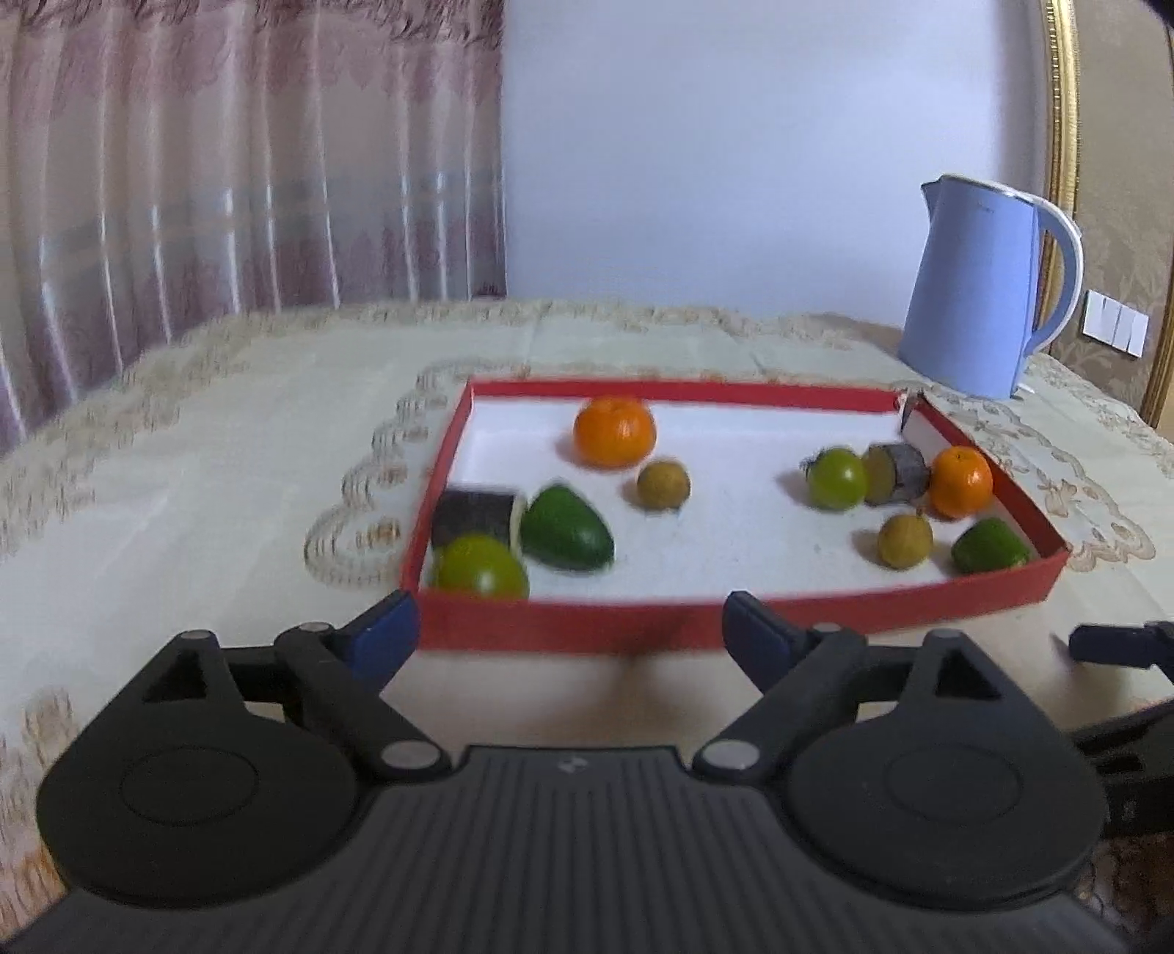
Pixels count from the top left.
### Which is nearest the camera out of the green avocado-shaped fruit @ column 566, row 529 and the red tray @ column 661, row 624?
That's the red tray.

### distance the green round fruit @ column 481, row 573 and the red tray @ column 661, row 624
It's about 6.6 cm.

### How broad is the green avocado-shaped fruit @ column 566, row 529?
Around 4.0 cm across.

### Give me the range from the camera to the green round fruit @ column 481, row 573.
19.3 cm.

